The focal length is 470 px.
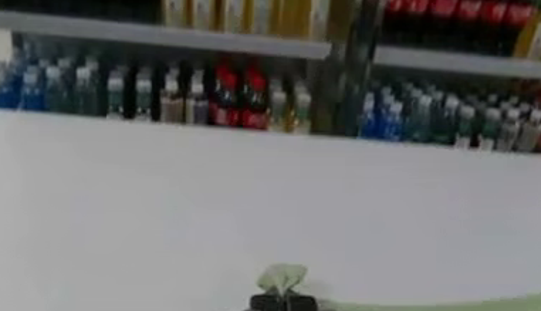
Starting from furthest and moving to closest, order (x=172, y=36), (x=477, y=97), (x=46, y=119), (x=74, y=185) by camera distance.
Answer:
(x=477, y=97), (x=172, y=36), (x=46, y=119), (x=74, y=185)

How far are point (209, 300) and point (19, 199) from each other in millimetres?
158

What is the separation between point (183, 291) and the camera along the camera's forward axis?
259 mm

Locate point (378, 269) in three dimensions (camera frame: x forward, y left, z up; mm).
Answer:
(302, -70, -74)

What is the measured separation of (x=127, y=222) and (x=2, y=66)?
111.5 cm

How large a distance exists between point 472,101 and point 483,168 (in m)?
1.085

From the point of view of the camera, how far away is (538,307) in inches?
11.10

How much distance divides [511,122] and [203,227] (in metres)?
1.296

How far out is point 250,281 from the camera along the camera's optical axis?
10.79 inches

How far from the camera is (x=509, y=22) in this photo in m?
1.287

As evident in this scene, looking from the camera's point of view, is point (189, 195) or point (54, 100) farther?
point (54, 100)

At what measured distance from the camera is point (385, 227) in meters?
0.345

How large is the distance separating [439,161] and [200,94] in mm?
879

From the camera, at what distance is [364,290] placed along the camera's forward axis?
0.282 m

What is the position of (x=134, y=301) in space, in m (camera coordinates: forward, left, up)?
(0.247, 0.074, -0.079)

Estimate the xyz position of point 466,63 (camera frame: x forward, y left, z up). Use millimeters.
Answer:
(1272, -516, 241)

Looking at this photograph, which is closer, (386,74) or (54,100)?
(54,100)

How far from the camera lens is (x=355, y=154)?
0.449 metres

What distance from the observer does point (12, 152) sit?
14.34 inches

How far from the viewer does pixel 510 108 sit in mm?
1415

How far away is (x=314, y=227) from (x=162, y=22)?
0.980 meters

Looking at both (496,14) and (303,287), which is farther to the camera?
(496,14)

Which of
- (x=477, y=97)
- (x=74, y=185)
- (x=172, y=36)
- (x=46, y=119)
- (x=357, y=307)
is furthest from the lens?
(x=477, y=97)
